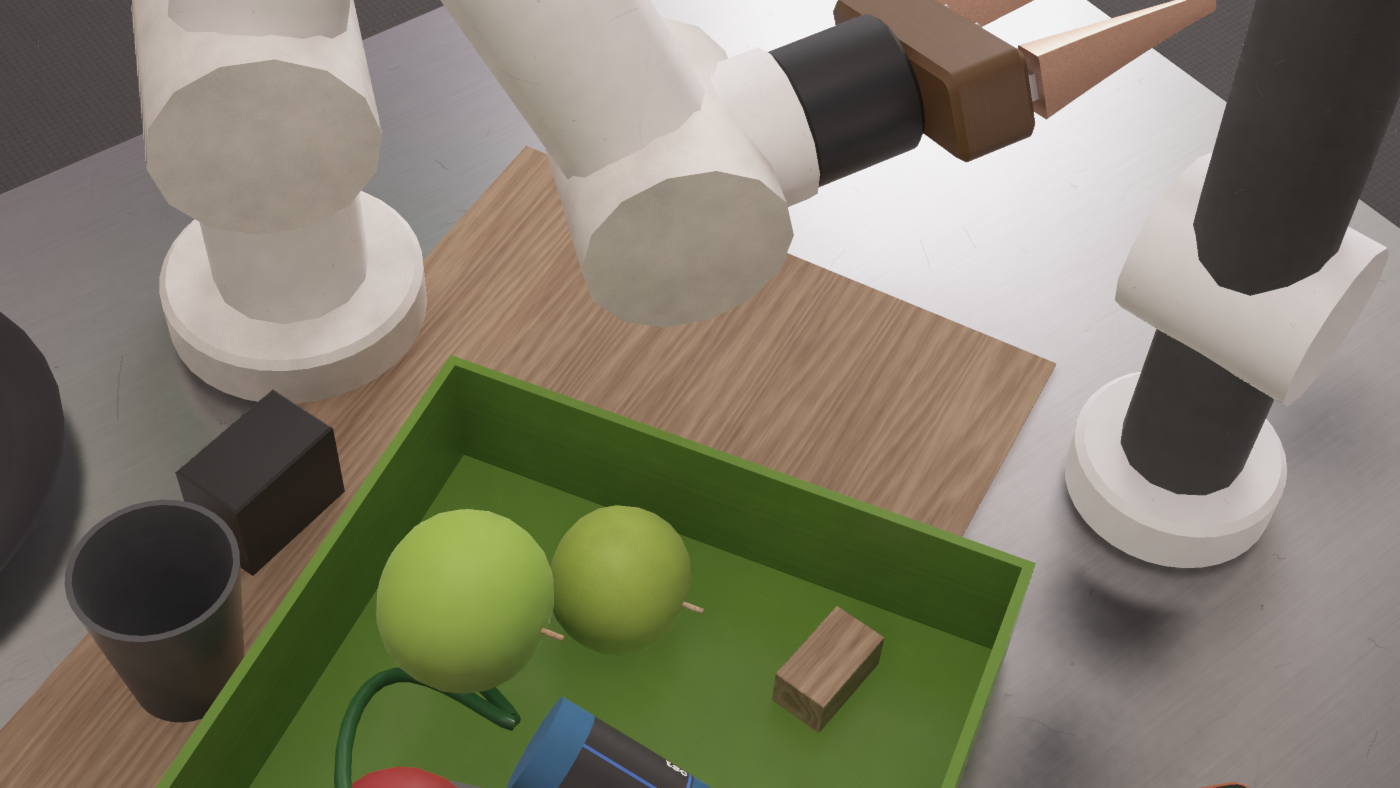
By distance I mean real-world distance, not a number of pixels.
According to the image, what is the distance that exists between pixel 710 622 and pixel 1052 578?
0.177 m

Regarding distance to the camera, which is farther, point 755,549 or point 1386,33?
point 755,549

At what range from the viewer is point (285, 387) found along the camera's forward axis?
0.946 metres

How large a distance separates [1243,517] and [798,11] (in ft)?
1.563

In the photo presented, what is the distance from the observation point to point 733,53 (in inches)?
45.74

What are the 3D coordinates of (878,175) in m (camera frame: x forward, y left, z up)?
(1.095, -0.108, 0.133)

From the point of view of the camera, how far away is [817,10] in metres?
1.193

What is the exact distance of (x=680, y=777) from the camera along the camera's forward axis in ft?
2.366

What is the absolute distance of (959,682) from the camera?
2.841 ft

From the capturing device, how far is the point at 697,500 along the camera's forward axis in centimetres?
88.7

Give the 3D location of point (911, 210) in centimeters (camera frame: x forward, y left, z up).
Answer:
(107.7, -12.6, 10.9)

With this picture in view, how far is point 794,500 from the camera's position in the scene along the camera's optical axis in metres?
0.855

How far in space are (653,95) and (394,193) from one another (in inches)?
10.67

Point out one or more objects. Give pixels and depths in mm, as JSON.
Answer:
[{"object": "cup", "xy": [158, 593], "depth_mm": 845}]

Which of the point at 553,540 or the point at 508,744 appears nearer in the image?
the point at 508,744

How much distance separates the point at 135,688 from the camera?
0.813 meters

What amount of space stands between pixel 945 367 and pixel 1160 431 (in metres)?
0.149

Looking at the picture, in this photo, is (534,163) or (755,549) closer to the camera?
(755,549)
